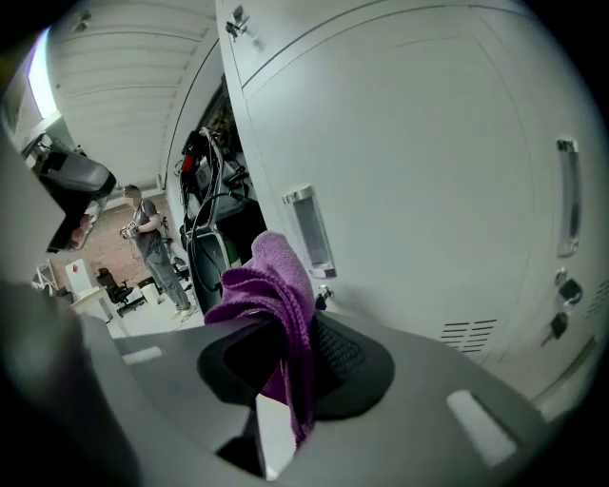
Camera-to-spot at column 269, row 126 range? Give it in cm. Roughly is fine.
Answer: 15 centimeters
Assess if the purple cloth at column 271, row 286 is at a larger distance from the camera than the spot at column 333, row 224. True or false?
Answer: false
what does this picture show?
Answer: a gripper holding a purple cloth in front of pale metal cabinet doors, with a person standing in the room behind.
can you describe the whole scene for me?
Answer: a grey and black gripper is holding a bunched-up purple cloth next to a light-coloured metal cabinet with handles, keys and vent slots. off to the left, a person in a dark top stands holding something, with an office chair and a brick wall nearby. there's also some equipment with cables between the cabinet and the person.
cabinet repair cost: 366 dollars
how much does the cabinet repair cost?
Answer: 366 dollars
